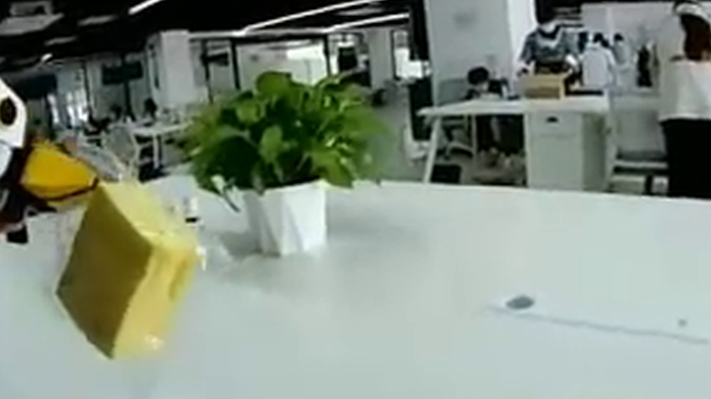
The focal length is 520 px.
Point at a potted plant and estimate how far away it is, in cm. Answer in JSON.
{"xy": [268, 144], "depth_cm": 79.4}
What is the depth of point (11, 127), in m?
0.338
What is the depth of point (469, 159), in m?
4.225
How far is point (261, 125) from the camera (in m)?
0.838
